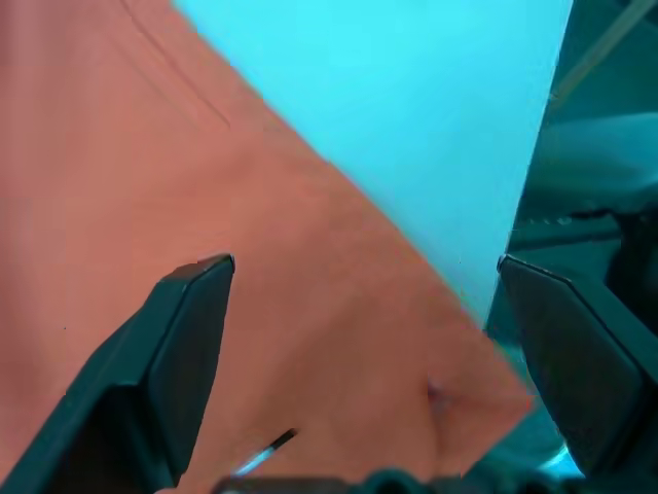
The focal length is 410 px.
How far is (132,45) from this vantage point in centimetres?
19.0

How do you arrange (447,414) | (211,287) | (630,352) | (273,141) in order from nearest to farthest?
1. (630,352)
2. (211,287)
3. (447,414)
4. (273,141)

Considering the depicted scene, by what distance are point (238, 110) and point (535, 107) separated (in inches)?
5.32

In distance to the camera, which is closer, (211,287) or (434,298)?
(211,287)

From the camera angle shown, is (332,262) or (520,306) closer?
(520,306)

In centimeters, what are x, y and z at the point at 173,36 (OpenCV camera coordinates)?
(-7.4, -10.0, 19.2)

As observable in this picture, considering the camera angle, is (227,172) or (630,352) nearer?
(630,352)

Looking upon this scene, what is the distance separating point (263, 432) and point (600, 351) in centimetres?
9.8

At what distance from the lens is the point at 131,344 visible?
0.211ft

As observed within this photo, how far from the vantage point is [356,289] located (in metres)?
0.151

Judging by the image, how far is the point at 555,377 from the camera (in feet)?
0.264

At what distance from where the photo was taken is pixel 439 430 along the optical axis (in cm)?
13.2

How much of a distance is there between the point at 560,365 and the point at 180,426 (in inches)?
2.84

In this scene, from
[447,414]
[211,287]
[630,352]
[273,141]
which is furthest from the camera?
[273,141]

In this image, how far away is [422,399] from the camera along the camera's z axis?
135 mm

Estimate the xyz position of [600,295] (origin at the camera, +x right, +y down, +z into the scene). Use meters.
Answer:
(0.050, 0.009, 0.074)

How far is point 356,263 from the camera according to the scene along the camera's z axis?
0.513 ft

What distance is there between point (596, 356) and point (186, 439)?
0.240 feet

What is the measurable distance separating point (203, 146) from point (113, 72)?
59mm

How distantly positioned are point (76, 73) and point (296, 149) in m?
0.109

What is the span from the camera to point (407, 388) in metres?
0.136

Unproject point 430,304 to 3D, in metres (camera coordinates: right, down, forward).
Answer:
(0.038, 0.021, 0.151)

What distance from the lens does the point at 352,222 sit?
16.3 cm
